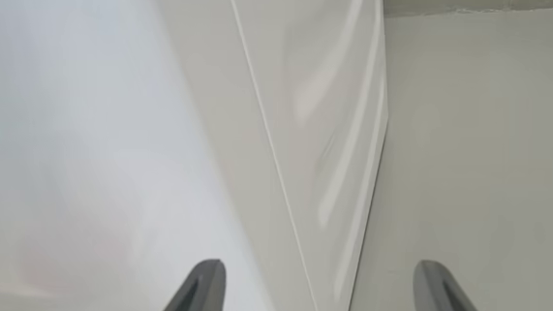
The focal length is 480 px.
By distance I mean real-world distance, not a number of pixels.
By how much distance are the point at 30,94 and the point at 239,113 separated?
7.4 centimetres

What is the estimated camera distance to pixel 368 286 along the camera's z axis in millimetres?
454

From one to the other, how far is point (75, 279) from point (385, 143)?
16.79 inches

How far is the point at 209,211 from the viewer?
0.192 meters

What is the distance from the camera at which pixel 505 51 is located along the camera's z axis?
70.3 cm

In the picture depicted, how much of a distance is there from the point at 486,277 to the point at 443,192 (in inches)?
4.63

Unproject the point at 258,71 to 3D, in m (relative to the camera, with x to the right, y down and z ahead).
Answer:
(-0.008, -0.035, 0.206)

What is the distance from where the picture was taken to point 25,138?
190 millimetres

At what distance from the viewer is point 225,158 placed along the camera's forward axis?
0.181m

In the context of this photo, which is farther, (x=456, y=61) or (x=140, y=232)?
(x=456, y=61)

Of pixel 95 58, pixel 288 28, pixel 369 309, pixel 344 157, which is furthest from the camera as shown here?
pixel 369 309

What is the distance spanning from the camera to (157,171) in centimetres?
18.3

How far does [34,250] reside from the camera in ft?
0.846

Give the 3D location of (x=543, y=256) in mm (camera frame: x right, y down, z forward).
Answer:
(259, 98, 440)

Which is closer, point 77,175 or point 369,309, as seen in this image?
point 77,175

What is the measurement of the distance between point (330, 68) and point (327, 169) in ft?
0.221

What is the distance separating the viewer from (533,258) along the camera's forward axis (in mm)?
441

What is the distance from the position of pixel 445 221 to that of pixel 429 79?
0.265 m

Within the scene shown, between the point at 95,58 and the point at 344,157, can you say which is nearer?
the point at 95,58

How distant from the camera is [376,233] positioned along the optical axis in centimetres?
50.0

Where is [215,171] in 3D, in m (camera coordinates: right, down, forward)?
(-0.023, 0.006, 0.179)

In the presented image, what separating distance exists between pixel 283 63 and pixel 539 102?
501mm

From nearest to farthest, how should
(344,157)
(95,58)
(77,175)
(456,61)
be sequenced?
(95,58) → (77,175) → (344,157) → (456,61)
